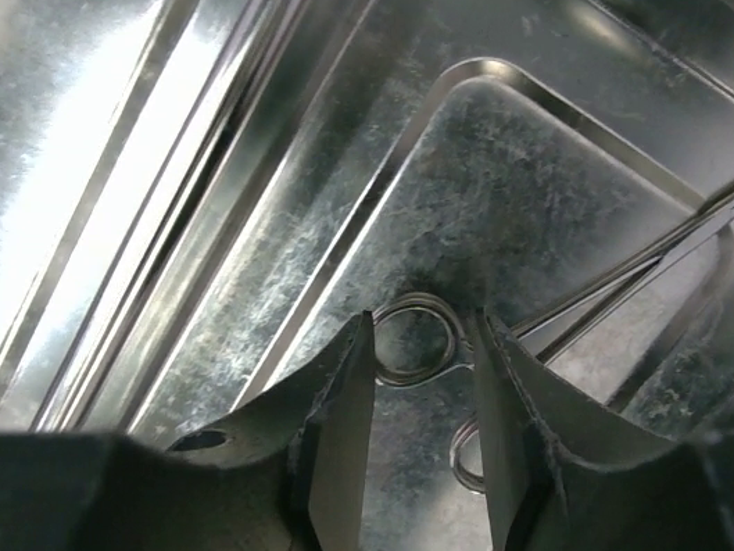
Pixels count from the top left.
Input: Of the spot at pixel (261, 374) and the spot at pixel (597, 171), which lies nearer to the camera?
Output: spot at pixel (597, 171)
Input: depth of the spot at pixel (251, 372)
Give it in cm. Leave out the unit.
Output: 17.9
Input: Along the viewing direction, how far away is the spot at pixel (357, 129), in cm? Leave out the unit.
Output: 15.8
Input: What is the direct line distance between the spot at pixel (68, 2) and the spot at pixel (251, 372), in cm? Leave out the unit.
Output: 10.7
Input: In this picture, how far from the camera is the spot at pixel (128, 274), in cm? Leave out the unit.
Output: 17.3
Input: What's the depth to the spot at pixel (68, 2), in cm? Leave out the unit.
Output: 15.5
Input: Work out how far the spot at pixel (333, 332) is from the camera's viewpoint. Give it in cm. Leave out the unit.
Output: 17.2
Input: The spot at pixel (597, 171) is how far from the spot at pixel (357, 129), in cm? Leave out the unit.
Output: 6.4
